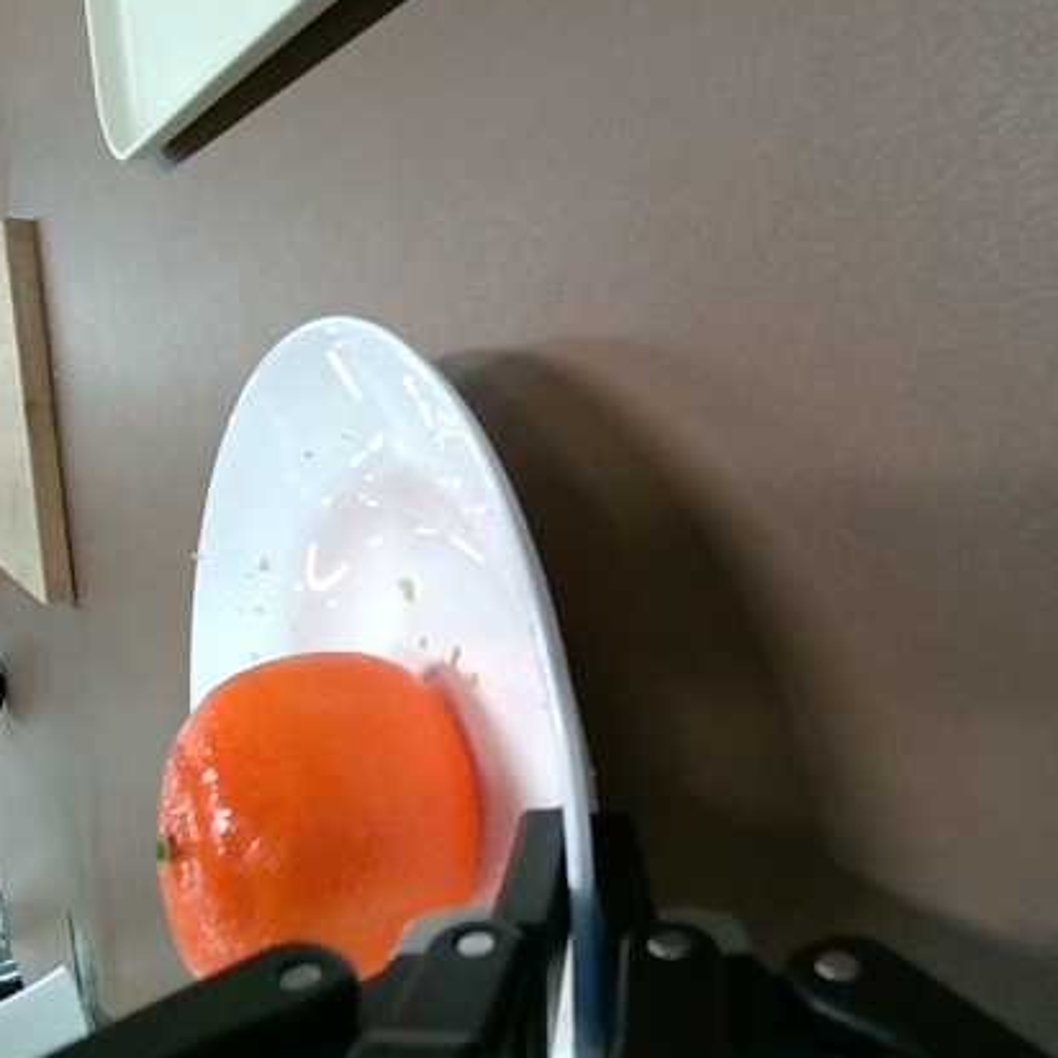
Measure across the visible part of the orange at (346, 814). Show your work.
True span ≈ 5.7 cm
Edges: (160, 814), (478, 814)
Span in pixels = 478 - 160 = 318 px
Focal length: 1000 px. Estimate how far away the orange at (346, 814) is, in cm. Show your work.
Depth = focal length * true span / span in pixels = 1000 * 5.7 / 318 = 17.9 cm
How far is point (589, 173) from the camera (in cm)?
18.8
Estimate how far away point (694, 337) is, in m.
0.17
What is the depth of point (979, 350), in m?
0.13
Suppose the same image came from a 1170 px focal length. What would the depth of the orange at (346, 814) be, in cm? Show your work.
Depth = focal length * true span / span in pixels = 1170 * 5.7 / 318 = 21.0 cm
